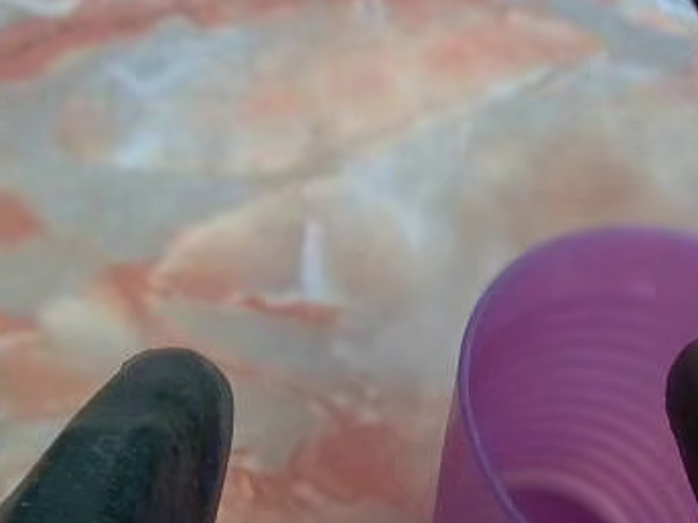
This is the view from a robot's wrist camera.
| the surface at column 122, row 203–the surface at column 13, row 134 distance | 4.7 cm. |
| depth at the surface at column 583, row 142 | 30.0 cm. |
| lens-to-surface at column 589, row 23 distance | 35.3 cm. |
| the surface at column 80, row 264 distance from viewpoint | 24.4 cm. |
